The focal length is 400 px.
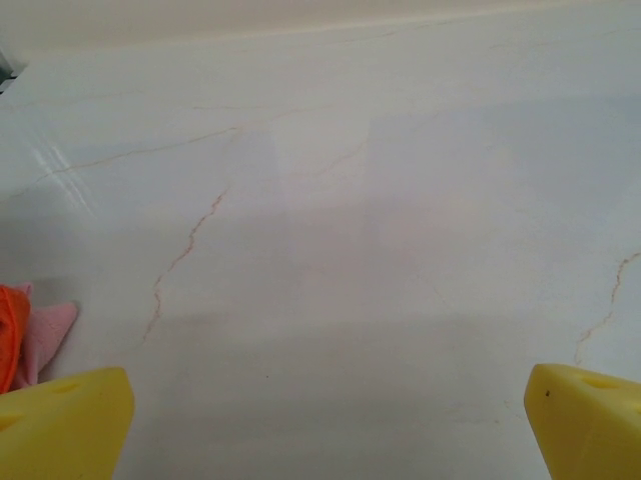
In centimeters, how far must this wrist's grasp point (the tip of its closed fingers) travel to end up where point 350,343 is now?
7.3

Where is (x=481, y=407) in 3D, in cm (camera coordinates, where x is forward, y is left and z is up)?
(14.5, -5.9, -6.2)

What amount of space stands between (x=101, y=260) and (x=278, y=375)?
0.117 metres

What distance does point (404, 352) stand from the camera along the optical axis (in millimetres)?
161

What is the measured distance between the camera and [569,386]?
0.079m

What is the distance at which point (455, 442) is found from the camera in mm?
138

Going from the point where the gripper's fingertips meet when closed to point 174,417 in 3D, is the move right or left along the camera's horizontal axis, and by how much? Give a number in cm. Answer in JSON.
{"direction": "left", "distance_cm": 5.8}

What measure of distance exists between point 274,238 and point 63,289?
0.354ft

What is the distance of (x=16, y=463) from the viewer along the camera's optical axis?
6.2cm

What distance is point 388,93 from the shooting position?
0.292 m

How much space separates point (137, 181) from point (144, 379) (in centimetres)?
13.3

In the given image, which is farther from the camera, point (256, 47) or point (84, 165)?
point (256, 47)

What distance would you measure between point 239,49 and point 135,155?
0.161m

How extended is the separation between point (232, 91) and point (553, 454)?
30.4cm

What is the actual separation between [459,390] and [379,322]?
4.1 cm

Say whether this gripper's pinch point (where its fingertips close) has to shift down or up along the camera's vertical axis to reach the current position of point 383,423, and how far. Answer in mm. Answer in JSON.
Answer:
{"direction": "down", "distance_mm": 33}

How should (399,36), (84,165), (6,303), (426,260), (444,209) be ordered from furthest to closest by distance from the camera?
1. (399,36)
2. (84,165)
3. (444,209)
4. (426,260)
5. (6,303)

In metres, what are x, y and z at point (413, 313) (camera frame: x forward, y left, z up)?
(0.172, -0.040, -0.032)

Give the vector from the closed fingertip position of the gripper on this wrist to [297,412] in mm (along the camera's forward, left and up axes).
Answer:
(55, 10, -31)

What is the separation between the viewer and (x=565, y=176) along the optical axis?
0.726 feet

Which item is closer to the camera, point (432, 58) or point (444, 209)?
point (444, 209)

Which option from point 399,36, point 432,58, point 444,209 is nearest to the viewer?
point 444,209

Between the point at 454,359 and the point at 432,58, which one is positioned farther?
the point at 432,58

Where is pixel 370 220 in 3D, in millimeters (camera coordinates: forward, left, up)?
(210, -26, 10)

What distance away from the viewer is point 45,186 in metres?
0.249

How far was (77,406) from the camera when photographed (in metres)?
0.076

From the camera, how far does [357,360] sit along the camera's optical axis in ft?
0.526
